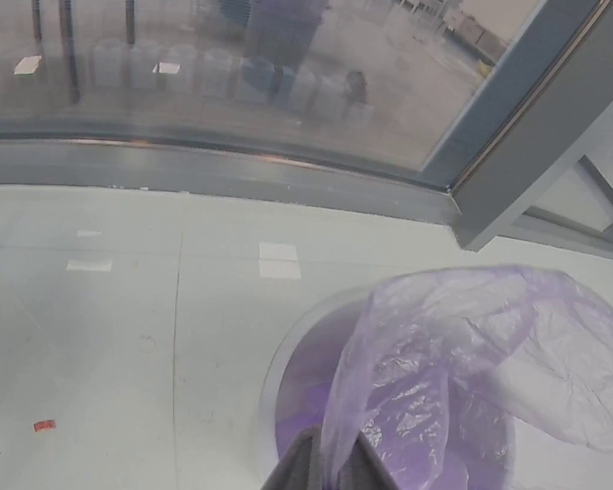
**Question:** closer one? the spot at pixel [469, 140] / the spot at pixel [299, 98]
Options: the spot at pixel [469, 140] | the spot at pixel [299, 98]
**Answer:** the spot at pixel [299, 98]

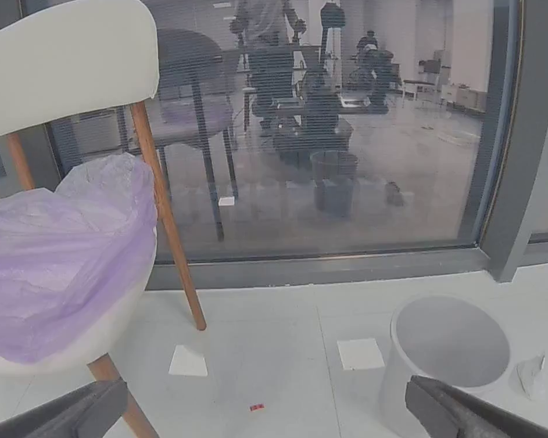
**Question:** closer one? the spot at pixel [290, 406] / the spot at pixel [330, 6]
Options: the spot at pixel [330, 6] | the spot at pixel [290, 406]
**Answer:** the spot at pixel [290, 406]

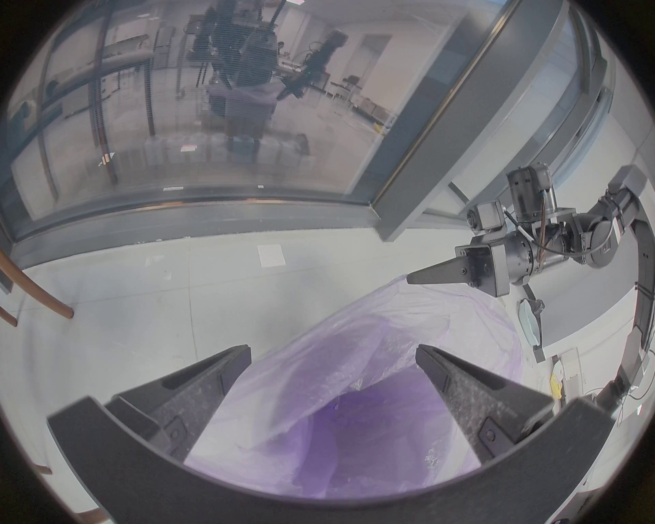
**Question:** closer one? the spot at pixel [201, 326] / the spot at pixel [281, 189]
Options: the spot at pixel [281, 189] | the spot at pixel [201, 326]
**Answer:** the spot at pixel [201, 326]

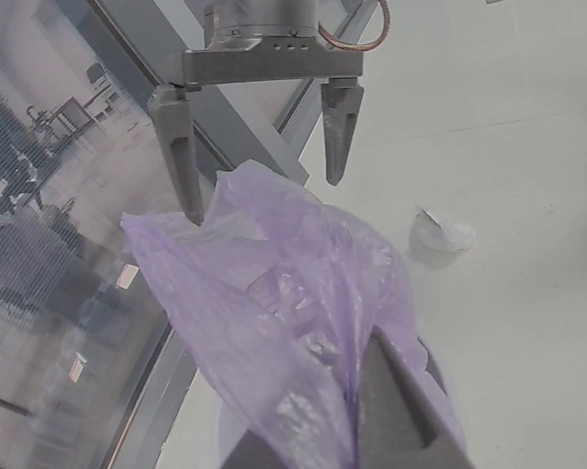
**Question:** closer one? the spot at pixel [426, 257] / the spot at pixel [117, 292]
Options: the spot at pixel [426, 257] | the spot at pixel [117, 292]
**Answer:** the spot at pixel [426, 257]

